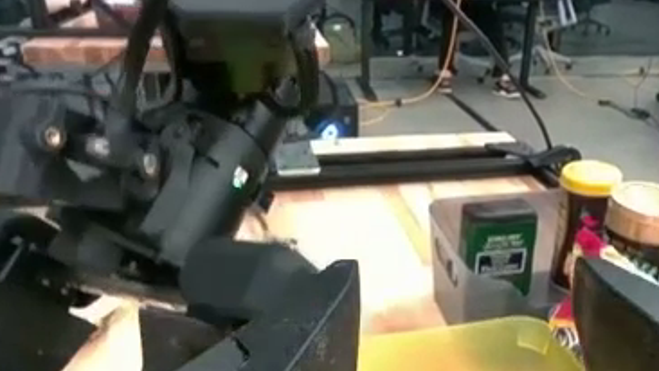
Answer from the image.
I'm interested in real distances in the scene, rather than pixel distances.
Measure the spot at (186,103) to the spot at (126,326), straight line.
Answer:
Best guess: 0.281m.
Kindly provide the distance between the spot at (442,193) and the spot at (189,146).
Answer:
Just about 0.504m.
does the spot at (186,103) sit closer to the lens than the spot at (442,193) does
Answer yes or no.
Answer:
Yes
Length of the straight line joining the spot at (202,173) and the spot at (141,256)?
Answer:
About 0.040m, straight-line.
